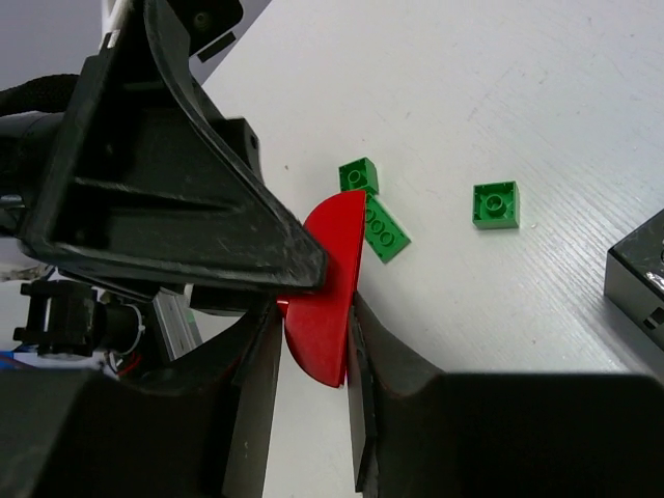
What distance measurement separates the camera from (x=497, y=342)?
31.2cm

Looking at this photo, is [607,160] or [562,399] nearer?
[562,399]

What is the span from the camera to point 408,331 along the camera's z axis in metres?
0.353

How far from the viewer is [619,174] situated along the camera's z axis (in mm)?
294

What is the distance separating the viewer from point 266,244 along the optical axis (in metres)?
0.119

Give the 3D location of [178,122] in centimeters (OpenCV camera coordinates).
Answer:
(-5.3, -4.5, 13.8)

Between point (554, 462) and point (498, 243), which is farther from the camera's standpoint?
point (498, 243)

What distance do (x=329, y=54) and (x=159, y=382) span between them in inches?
19.40

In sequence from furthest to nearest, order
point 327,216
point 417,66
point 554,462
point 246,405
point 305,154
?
point 305,154
point 417,66
point 327,216
point 246,405
point 554,462

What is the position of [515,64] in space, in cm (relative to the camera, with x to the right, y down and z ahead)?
(16.2, -16.9, 35.7)

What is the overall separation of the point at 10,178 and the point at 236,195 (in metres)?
0.104

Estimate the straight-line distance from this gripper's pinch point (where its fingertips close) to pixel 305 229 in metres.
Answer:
0.037

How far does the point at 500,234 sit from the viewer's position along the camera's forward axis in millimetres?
330

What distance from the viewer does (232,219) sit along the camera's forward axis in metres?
0.124

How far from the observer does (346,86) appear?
1.503ft

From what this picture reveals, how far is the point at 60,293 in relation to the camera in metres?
0.434

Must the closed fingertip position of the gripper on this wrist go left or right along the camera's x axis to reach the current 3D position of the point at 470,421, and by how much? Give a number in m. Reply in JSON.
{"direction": "right", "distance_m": 0.017}

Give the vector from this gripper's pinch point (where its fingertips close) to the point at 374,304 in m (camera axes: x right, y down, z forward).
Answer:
(0.045, 0.029, 0.227)

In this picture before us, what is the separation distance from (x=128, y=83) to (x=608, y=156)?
32.1cm

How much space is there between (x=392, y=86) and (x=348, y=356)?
0.375m

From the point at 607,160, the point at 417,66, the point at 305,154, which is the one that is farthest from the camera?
the point at 305,154

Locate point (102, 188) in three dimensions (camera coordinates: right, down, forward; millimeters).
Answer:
(-71, -20, 124)

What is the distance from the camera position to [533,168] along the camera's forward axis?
32.8 cm

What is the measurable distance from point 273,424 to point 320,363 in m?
0.321

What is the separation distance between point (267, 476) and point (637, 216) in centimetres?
38.7

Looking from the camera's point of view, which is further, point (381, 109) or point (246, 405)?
point (381, 109)

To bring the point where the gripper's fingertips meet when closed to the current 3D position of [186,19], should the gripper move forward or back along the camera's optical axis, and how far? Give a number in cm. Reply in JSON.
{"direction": "forward", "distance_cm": 3.9}
